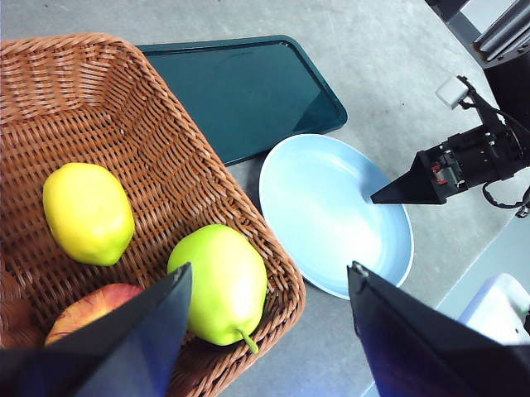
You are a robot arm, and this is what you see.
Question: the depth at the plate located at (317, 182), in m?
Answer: 0.450

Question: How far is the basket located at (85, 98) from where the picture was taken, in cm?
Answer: 34.6

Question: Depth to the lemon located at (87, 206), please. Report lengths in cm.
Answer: 25.0

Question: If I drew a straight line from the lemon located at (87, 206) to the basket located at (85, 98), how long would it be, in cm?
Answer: 14.5

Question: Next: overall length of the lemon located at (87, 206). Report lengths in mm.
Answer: 79

